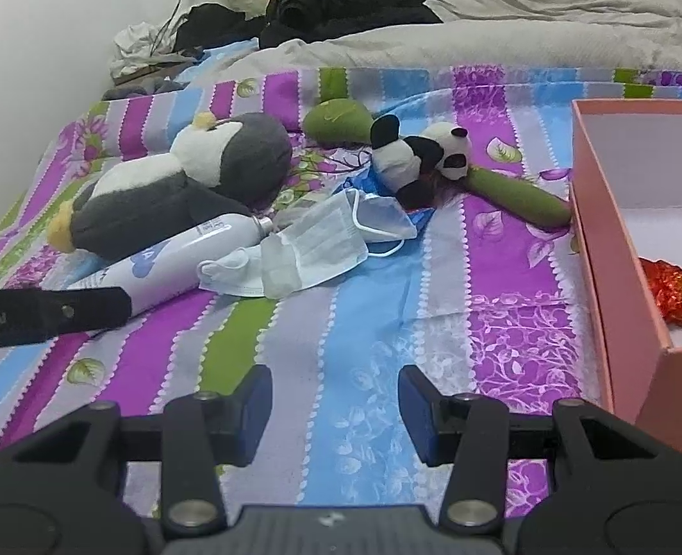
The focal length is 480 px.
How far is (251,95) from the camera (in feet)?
2.477

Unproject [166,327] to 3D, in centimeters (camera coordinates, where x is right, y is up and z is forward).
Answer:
(-16.8, -4.9, 43.7)

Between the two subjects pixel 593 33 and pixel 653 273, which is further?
pixel 593 33

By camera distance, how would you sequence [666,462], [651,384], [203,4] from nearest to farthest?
[666,462], [651,384], [203,4]

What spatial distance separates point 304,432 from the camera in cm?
30.8

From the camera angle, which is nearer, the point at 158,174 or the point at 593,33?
the point at 158,174

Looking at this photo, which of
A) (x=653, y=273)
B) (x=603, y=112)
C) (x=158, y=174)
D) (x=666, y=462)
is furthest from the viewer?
(x=158, y=174)

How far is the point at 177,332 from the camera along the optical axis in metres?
0.423

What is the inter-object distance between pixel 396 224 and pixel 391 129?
10.7cm

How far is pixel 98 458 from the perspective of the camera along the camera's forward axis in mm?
72

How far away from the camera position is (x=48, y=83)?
136.2 cm

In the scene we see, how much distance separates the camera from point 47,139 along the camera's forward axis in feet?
4.553

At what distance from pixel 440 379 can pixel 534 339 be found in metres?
0.074

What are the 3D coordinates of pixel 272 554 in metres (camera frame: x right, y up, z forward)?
(-0.009, -0.036, 0.054)

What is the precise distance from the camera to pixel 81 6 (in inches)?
57.81

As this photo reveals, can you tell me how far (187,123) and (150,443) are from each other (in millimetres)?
802

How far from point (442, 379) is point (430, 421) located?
227mm

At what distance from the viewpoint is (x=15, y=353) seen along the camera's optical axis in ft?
1.477

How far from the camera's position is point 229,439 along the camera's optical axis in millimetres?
95

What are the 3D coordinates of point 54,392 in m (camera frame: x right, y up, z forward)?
(-0.271, -0.111, 0.383)

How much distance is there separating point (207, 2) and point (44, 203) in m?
1.534

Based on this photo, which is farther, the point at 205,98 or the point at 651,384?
the point at 205,98

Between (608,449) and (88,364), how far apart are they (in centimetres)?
44.7
